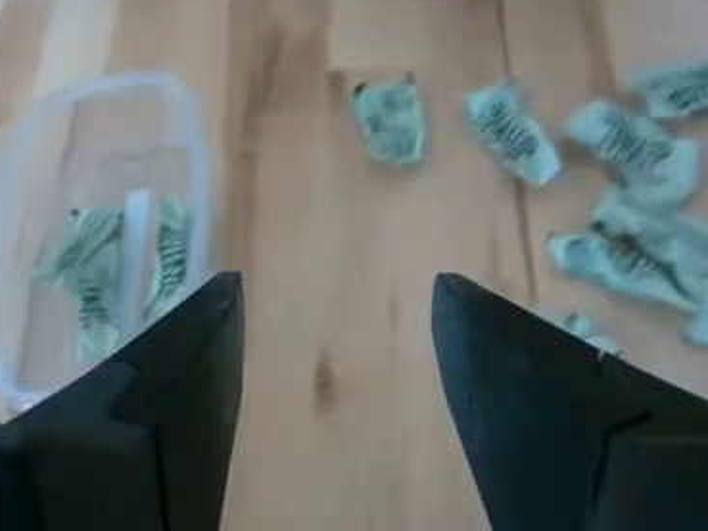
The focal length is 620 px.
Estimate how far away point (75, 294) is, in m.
0.276
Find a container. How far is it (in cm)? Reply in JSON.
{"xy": [106, 148], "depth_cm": 32.9}
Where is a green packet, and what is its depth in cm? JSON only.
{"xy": [505, 127], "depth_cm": 27.1}
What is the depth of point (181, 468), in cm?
6.5
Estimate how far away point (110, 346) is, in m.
0.267
